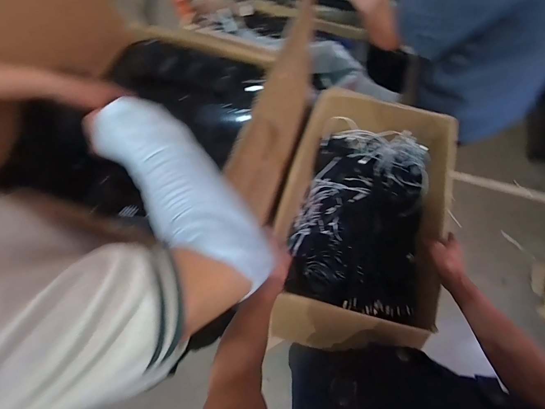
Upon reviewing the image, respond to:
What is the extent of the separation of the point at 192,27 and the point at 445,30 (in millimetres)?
749

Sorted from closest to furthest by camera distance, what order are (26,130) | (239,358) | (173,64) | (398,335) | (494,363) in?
(239,358) < (494,363) < (398,335) < (26,130) < (173,64)

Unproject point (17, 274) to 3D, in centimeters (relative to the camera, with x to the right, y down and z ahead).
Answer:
(-20.1, 5.6, 26.9)

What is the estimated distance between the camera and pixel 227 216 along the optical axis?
32.6 cm

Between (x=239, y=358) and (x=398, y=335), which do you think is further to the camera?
(x=398, y=335)

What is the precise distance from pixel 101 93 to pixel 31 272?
0.42 meters

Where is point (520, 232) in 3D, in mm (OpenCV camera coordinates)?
(1275, 146, 1473)

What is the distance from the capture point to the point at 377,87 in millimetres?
992

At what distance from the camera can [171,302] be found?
25.6 centimetres

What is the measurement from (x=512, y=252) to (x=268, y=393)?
4.499ft

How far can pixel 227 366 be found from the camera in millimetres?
377

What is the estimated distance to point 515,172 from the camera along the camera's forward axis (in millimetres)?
1689

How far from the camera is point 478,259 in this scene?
151.1cm

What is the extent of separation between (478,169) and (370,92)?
1.28 m

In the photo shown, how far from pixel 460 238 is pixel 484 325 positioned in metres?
1.18

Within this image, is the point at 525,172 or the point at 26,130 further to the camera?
the point at 525,172

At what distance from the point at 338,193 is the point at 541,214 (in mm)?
1332

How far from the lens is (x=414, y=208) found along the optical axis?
33.41 inches

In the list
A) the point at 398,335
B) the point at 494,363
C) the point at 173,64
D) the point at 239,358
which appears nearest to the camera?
the point at 239,358

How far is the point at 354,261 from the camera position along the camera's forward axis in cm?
78.2

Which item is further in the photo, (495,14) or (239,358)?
(495,14)

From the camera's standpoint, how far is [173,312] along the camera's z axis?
255mm

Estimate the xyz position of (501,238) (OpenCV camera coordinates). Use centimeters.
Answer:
(119.5, 18.0, 149.9)
